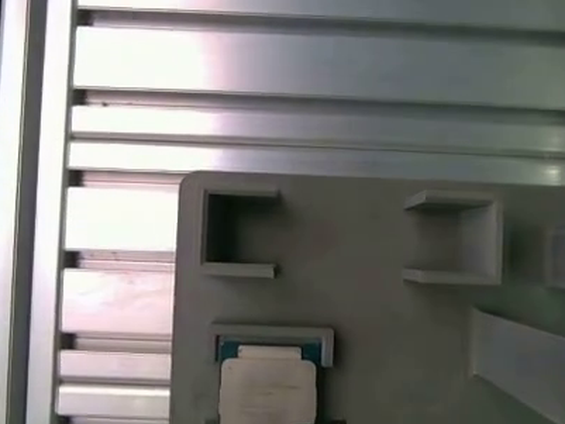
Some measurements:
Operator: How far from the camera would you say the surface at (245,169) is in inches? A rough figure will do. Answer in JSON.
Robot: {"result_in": 11}
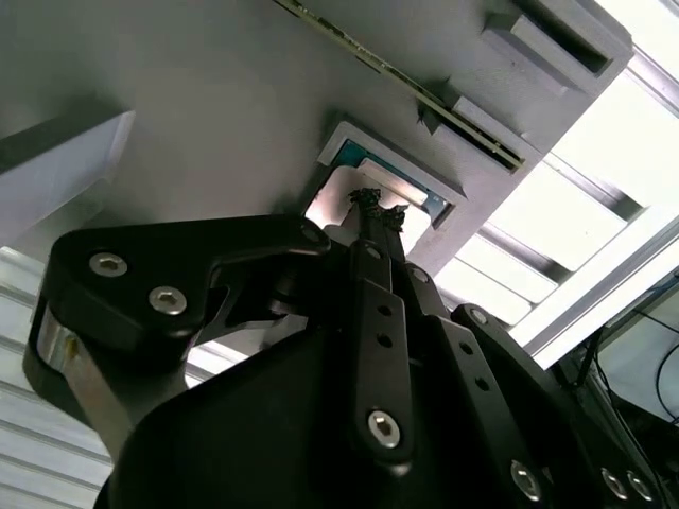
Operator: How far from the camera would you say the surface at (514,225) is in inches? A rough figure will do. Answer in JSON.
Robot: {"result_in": 7}
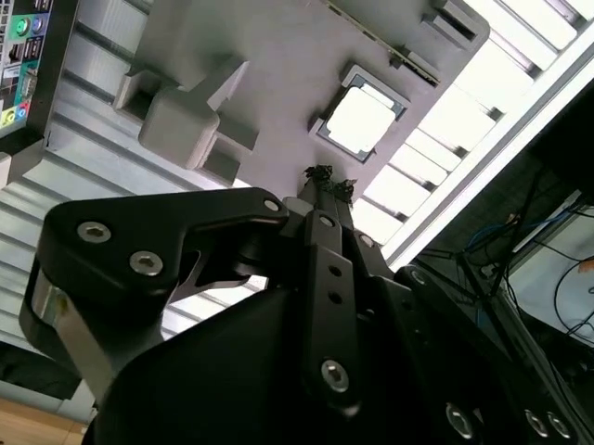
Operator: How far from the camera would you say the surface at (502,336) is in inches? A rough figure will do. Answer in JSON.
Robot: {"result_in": 41}
